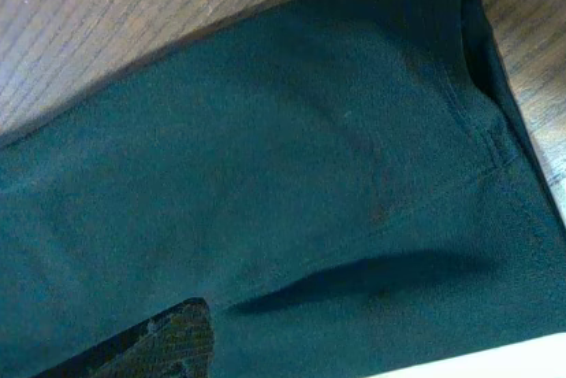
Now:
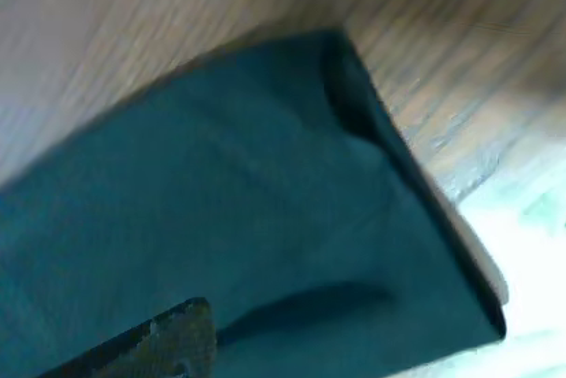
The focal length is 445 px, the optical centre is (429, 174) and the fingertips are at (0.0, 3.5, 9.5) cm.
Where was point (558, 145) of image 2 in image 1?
out of view
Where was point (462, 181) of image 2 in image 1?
out of view
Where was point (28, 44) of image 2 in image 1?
out of view
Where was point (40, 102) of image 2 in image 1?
[99, 24]
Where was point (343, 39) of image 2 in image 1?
out of view
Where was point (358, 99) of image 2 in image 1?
[479, 50]
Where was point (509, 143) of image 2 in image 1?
out of view
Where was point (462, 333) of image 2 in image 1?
[556, 314]
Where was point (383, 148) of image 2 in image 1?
[498, 106]
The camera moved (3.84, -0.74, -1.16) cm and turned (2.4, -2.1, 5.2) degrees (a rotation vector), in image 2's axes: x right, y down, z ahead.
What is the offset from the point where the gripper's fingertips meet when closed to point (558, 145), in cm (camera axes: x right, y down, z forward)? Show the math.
Same point in image 1: out of view, so can't triangulate
Estimated depth ~ 13.8 cm
Right of the camera = (x - centre x) * depth / focal length = (558 - 429) * 13.8 / 445 = 4.0 cm
Down from the camera = (y - centre y) * depth / focal length = (145 - 174) * 13.8 / 445 = -0.9 cm
Offset = (right, down, depth) - fingertips = (4.0, -0.9, 13.8) - (0.0, 3.5, 9.5) = (4.0, -4.4, 4.3) cm
If I closed now, would that point be between the fingertips? no
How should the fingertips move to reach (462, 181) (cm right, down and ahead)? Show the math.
Same point in image 1: out of view, so can't triangulate
Estimated depth ~ 14.8 cm
Right of the camera = (x - centre x) * depth / focal length = (462 - 429) * 14.8 / 445 = 1.1 cm
Down from the camera = (y - centre y) * depth / focal length = (181 - 174) * 14.8 / 445 = 0.2 cm
Offset = (right, down, depth) - fingertips = (1.1, 0.2, 14.8) - (0.0, 3.5, 9.5) = (1.1, -3.3, 5.3) cm
If I closed now, would that point be between the fingertips? no
